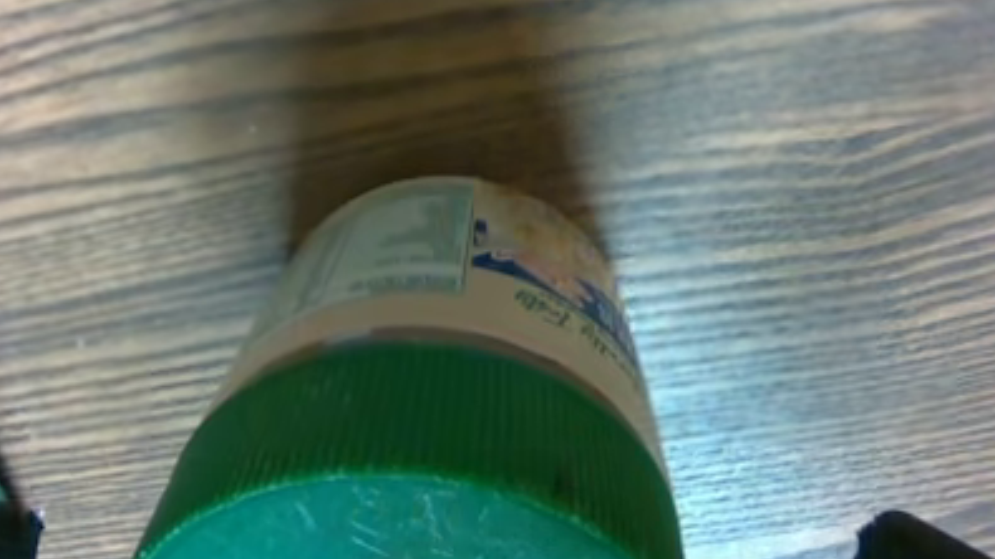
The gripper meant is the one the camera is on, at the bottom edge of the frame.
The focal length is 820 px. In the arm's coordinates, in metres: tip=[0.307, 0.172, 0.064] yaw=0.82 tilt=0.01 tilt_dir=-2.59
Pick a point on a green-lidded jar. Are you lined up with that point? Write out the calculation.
Green-lidded jar: at (409, 552)
Spot straight below the gripper: (464, 550)
Gap right in the image ≈ -0.005 m
Gap up in the image ≈ 0.012 m
Image right, in the arm's axes = (cos(yaw), sin(yaw)) = (cos(0.82), sin(0.82)) = (0.682, 0.731)
Image up, in the arm's axes = (-sin(yaw), cos(yaw)) = (-0.731, 0.682)
Move = gap right · image right + gap up · image up = -0.005 · (0.682, 0.731) + 0.012 · (-0.731, 0.682) = (-0.012, 0.005) m
Target = tip + move = (0.307, 0.172) + (-0.012, 0.005) = (0.295, 0.177) m
Length of the move = √((-0.012)² + 0.005²) = 0.013 m
Lined up (within 0.02 m)? 0.013 < 0.02, so yes
